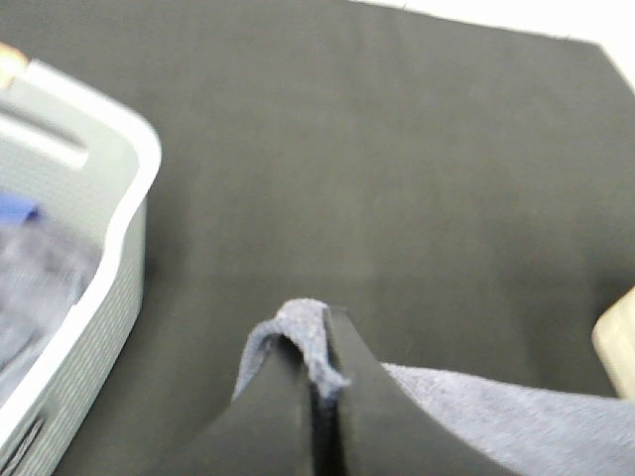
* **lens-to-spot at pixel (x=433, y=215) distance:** 61.0cm
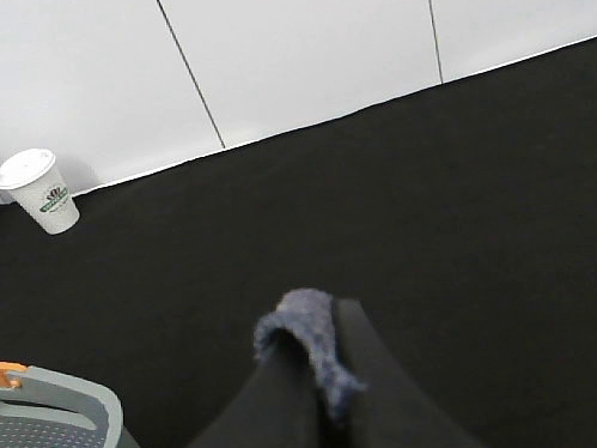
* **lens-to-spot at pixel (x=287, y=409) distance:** 8.0cm
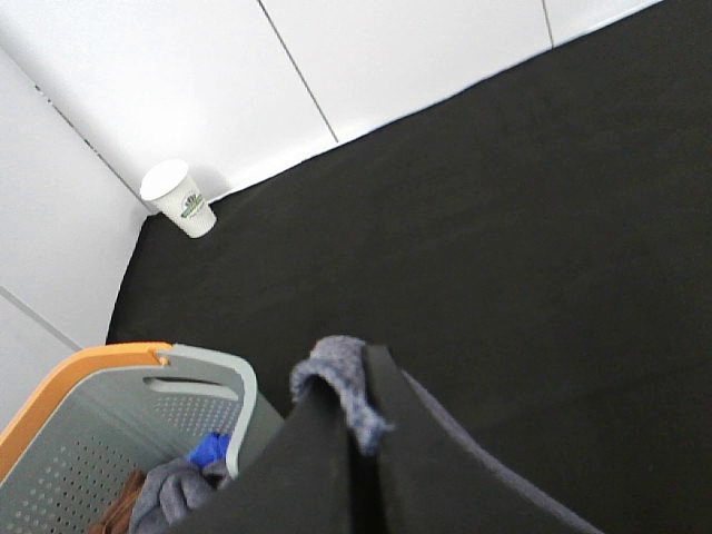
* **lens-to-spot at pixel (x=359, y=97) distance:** 97.2cm
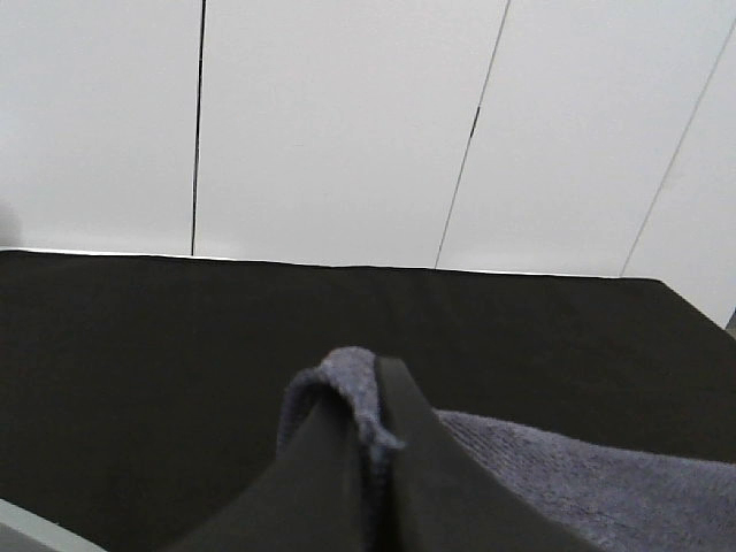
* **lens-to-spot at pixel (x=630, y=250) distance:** 106.3cm
